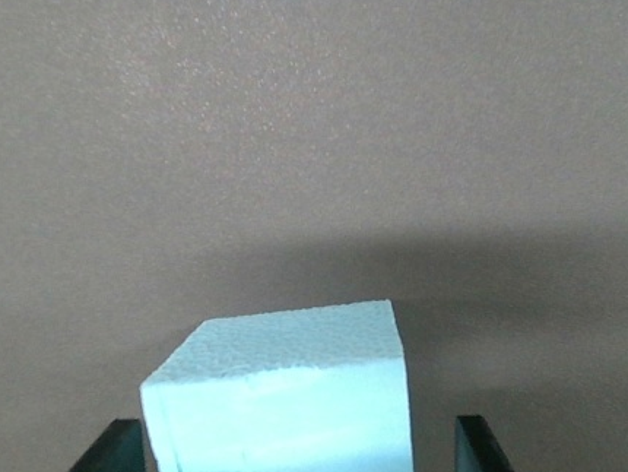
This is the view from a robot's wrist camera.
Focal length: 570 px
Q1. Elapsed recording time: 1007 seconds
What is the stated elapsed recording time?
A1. 1007 seconds

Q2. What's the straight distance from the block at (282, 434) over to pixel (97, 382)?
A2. 93 millimeters

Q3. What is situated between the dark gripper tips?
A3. A light blue block

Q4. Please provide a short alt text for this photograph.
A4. A light blue block rests on a plain grey surface between the dark tips of a gripper.

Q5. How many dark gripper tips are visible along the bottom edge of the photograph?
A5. Two dark gripper tips are visible.

